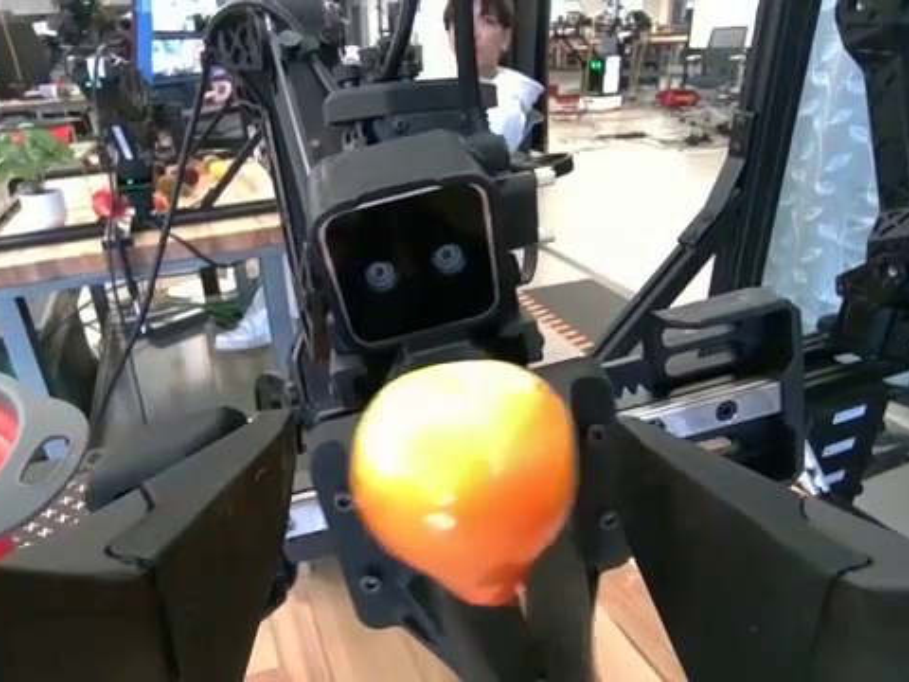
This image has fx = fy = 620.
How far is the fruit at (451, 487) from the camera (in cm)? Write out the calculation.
True size ≈ 3.4 cm
Edges: (404, 562), (525, 372)
Size in pixels = √((525 − 404)² + (562 − 372)²) = 225 px
Distance = focal length × true size / size in pixels = 620 × 3.4 / 225 = 9.4 cm
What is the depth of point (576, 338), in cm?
269.1
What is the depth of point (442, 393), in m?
0.092
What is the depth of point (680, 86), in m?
6.074
